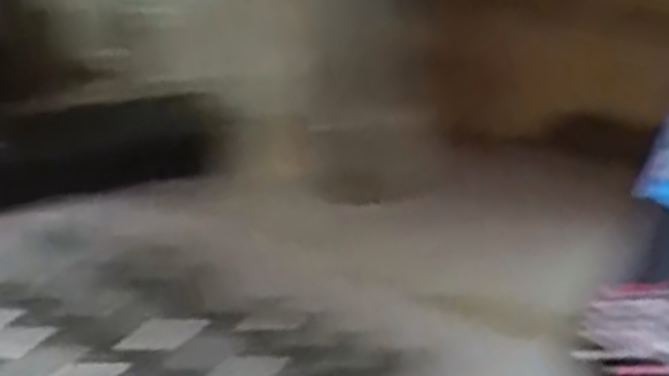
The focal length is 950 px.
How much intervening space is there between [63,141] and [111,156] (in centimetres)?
3.0

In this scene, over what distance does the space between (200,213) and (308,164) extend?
7.3 cm

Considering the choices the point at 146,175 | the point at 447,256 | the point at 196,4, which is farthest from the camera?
the point at 196,4

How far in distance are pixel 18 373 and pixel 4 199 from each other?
0.600ft

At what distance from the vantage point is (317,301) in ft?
1.496

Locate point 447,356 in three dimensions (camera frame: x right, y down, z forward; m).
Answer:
(0.051, 0.076, 0.425)

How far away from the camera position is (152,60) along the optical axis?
0.736 m

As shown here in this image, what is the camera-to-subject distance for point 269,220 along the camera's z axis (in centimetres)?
51.9

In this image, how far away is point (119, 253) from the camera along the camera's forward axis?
0.500 metres

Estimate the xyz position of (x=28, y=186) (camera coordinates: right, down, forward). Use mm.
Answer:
(-187, -1, 582)

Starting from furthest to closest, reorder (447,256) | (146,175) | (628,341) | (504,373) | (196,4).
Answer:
(196,4) → (146,175) → (447,256) → (504,373) → (628,341)

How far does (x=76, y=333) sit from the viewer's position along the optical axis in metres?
0.443

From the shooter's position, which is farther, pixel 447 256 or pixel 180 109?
pixel 180 109

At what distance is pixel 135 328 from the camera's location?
0.448 meters

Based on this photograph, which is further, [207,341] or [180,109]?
[180,109]

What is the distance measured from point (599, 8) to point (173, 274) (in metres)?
0.250

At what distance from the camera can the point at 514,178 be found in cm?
53.7

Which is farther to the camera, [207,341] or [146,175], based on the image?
[146,175]

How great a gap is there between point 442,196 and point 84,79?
10.90 inches

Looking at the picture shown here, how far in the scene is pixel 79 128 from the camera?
0.600 m

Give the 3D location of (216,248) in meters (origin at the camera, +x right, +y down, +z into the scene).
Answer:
(-0.061, 0.032, 0.493)

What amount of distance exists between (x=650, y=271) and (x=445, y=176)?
0.201m

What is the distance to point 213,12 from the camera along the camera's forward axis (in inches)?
28.51
